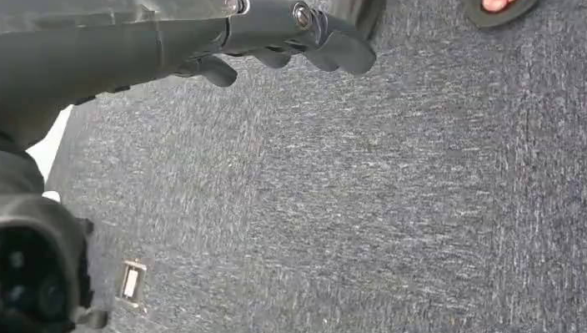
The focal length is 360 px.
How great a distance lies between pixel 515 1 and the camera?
0.541 metres

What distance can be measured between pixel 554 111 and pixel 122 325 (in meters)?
1.041

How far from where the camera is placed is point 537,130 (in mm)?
499

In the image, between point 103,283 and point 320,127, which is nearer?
point 320,127

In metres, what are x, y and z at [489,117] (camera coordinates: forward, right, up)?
(0.540, 0.293, 0.073)

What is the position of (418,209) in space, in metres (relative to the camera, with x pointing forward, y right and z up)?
(0.557, 0.195, -0.067)

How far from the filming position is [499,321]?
1.500 ft

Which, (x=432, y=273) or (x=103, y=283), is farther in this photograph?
(x=103, y=283)

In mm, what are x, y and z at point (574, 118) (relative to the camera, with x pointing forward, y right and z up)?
(479, 375, 63)

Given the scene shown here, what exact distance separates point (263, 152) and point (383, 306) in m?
0.394

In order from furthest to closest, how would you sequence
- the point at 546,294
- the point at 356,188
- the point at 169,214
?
the point at 169,214 → the point at 356,188 → the point at 546,294

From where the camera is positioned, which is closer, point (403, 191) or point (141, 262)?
point (403, 191)

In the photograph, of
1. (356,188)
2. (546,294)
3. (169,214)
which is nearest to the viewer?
(546,294)

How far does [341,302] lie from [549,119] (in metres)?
0.408

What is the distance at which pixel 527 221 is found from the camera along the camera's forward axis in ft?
1.554

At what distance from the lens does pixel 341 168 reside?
65.4 cm

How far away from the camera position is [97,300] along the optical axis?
100.8cm

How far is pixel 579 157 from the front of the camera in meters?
0.464

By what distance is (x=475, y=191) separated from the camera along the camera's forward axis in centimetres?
51.9

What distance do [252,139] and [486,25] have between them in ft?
1.599

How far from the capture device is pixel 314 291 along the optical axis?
618 mm

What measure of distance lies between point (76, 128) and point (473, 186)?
140.1 cm

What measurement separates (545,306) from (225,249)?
563 mm
